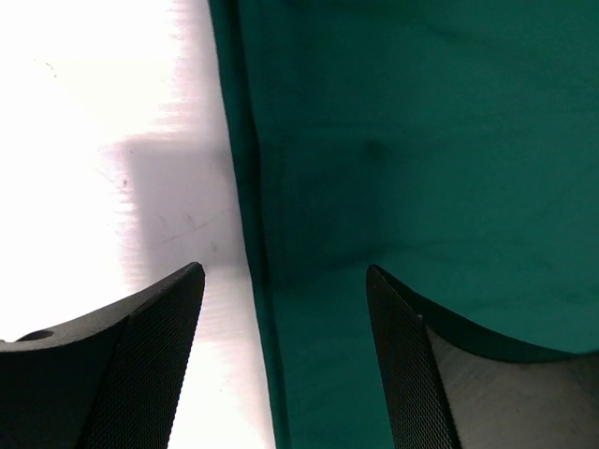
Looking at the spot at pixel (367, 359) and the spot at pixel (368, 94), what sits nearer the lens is the spot at pixel (368, 94).
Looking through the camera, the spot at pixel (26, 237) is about 135 mm away.
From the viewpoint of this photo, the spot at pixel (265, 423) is 211 mm away.
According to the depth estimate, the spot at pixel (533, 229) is 181 mm from the camera.
